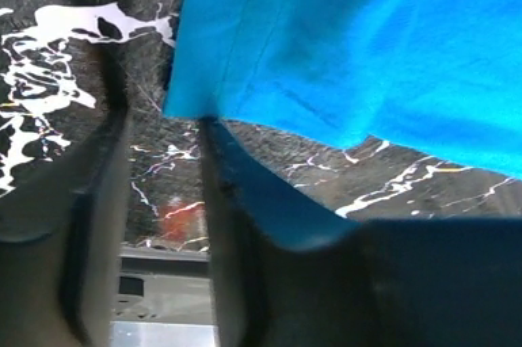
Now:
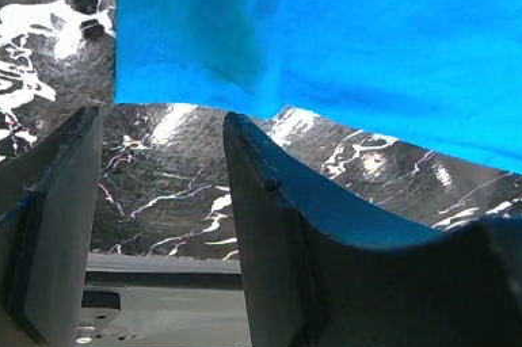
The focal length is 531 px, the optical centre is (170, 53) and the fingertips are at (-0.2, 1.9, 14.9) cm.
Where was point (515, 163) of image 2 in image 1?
out of view
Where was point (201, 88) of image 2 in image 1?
[268, 110]
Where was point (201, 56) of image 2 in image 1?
[276, 78]
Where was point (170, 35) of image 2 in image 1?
[243, 53]
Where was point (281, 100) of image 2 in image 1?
[367, 133]
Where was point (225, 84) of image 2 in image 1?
[299, 111]
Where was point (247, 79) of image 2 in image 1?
[335, 113]
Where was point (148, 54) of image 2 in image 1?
[211, 71]
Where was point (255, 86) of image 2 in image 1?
[343, 120]
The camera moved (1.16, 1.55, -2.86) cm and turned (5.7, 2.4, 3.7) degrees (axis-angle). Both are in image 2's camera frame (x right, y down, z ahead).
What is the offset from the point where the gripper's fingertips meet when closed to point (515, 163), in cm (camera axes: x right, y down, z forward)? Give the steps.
Same point in image 1: out of view, so can't triangulate
Depth by eye ~ 22.7 cm
Right of the camera ~ 15.0 cm
Down from the camera ~ 4.8 cm
From the fingertips = (right, down, depth) - fingertips = (15.0, 4.8, 22.7) - (-0.2, 1.9, 14.9) = (15.2, 2.9, 7.8) cm
Would the fingertips close on that exact spot? no
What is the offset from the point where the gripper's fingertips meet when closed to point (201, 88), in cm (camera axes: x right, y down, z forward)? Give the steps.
Same point in image 1: (268, 110)
Lens distortion: small
Without the rotation = (268, 110) rotated by (-5.7, -2.4, -3.7) degrees = (252, 158)
Parallax in y = 158 - 88 = 70 px
Pixels from centre = 158 - 53 = 105 px
Depth = (focal length * move down - pixels from centre * move ahead) / parallax = (531 * 1.55 - 105 * (-2.86)) / 70 = (823.05 - (-300.3)) / 70 = 1123.35 / 70 = 16.0 cm
Right of the camera = (x - centre x) * depth / focal length = (201 - 170) * 16.0 / 531 = 0.9 cm
Down from the camera = (y - centre y) * depth / focal length = (88 - 53) * 16.0 / 531 = 1.1 cm
From the fingertips = (right, down, depth) - fingertips = (0.9, 1.1, 16.0) - (-0.2, 1.9, 14.9) = (1.1, -0.8, 1.1) cm
Would the fingertips close on that exact spot? maybe
